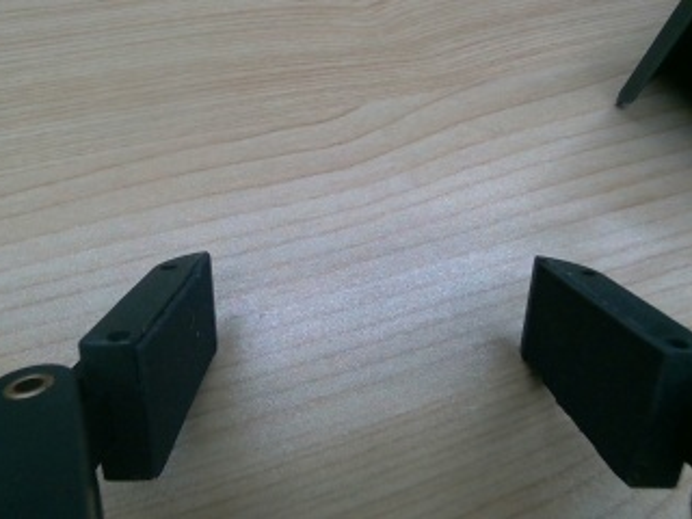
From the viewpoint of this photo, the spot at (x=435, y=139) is 0.14 m away.
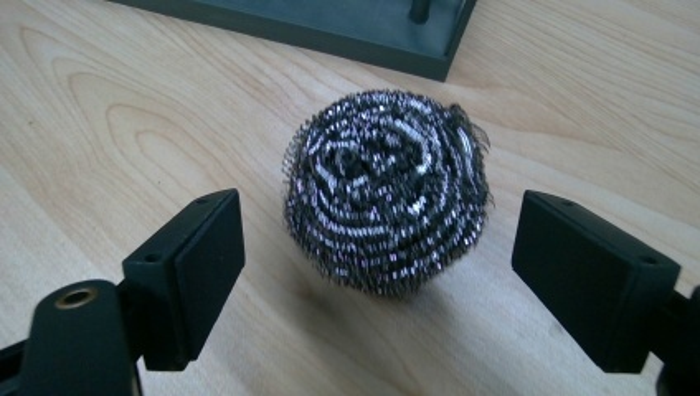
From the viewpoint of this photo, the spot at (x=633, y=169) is 0.15 m away.
